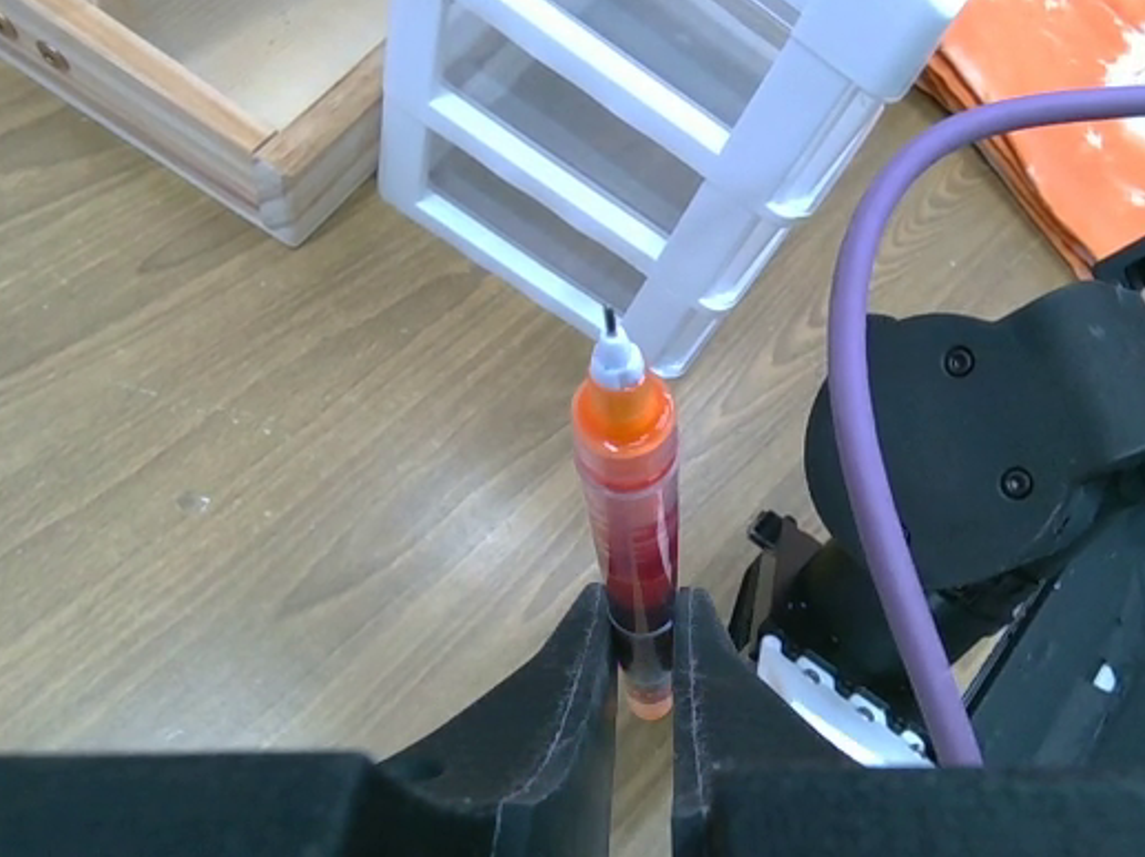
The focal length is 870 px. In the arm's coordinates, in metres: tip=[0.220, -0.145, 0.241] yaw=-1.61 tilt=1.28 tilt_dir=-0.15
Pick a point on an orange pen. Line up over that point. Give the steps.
Orange pen: at (623, 406)
Going straight down, the gripper lands at: (480, 742)
Offset right in the picture ≈ -0.024 m (as if seen from straight overhead; perspective puts the point's pixel right of the landing spot)
Offset up in the picture ≈ -0.001 m
Picture right, in the arm's axes = (cos(yaw), sin(yaw)) = (cos(-1.61), sin(-1.61)) = (-0.039, -0.999)
Picture up, in the arm's axes = (-sin(yaw), cos(yaw)) = (0.999, -0.039)
Move = offset right * picture right + offset up * picture up = -0.024 * (-0.039, -0.999) + (-0.001) * (0.999, -0.039) = (0.000, 0.024) m
Goal = tip + move = (0.220, -0.145) + (0.000, 0.024) = (0.220, -0.121) m
Distance to move = sqrt(0.000^2 + 0.024^2) = 0.024 m
Lined up before the move (within 0.02 m)? 0.024 >= 0.02, so no
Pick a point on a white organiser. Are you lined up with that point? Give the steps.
White organiser: at (619, 125)
Going straight down, the gripper lands at: (480, 742)
Offset right in the picture ≈ 0.019 m
Offset up in the picture ≈ 0.214 m
Picture right, in the arm's axes = (cos(yaw), sin(yaw)) = (cos(-1.61), sin(-1.61)) = (-0.039, -0.999)
Picture up, in the arm's axes = (-sin(yaw), cos(yaw)) = (0.999, -0.039)
Move = offset right * picture right + offset up * picture up = 0.019 * (-0.039, -0.999) + 0.214 * (0.999, -0.039) = (0.213, -0.027) m
Goal = tip + move = (0.220, -0.145) + (0.213, -0.027) = (0.433, -0.172) m
Distance to move = sqrt(0.213^2 + (-0.027)^2) = 0.215 m
Lined up (within 0.02 m)? 0.215 >= 0.02, so no
